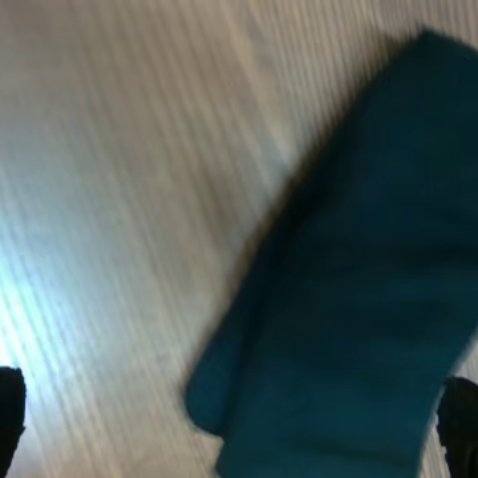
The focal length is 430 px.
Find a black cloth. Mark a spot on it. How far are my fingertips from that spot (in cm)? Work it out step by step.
Where the fingertips would meet: at (225, 392), depth: about 9.5 cm
Black cloth: at (395, 250), depth: about 16.5 cm
Ahead = object depth - fingertip depth = 16.5 - 9.5 = 7.0 cm
Right of the fingertips: about 6.4 cm
Down from the fingertips: about -3.0 cm
Distance = sqrt(ahead^2 + right^2 + down^2) = sqrt(7.0^2 + 6.4^2 + (-3.0)^2) = 9.9 cm
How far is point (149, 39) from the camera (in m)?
0.170
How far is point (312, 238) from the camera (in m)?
0.166
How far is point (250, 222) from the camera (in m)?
0.187
